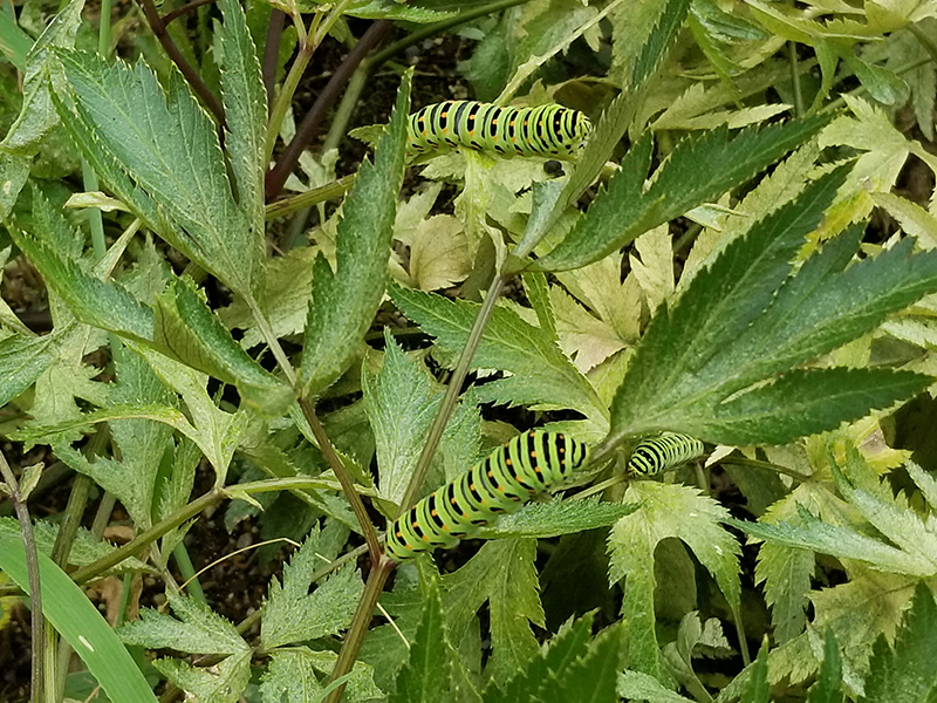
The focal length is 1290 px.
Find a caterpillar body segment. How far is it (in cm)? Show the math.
Pixel: (485, 491)
Edge pixels: (387, 550), (579, 442)
Span in pixels = √((579 − 387)² + (550 − 442)²) = 220 px
True span ≈ 3.9 cm
Depth = focal length × true span ÷ span in pixels = 1290 × 3.9 ÷ 220 = 22.9 cm
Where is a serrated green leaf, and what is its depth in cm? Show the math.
Pixel: (356, 259)
Edge pixels: (314, 393), (408, 74)
Span in pixels = √((408 − 314)² + (393 − 74)²) = 333 px
True span ≈ 5.3 cm
Depth = focal length × true span ÷ span in pixels = 1290 × 5.3 ÷ 333 = 20.5 cm
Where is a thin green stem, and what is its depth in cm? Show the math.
Pixel: (451, 393)
Edge pixels: (399, 514), (500, 275)
Span in pixels = √((500 − 399)² + (514 − 275)²) = 259 px
True span ≈ 4.5 cm
Depth = focal length × true span ÷ span in pixels = 1290 × 4.5 ÷ 259 = 22.4 cm
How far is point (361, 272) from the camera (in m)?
0.206
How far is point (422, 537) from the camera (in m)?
0.230
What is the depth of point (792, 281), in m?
0.202
